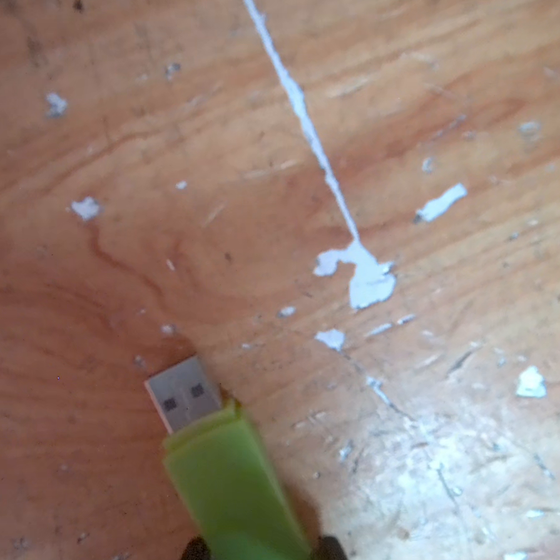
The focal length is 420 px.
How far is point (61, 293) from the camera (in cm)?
8.2
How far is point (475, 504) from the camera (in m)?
0.096
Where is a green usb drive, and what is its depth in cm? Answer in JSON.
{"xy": [217, 465], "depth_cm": 8.3}
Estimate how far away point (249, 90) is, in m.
0.076
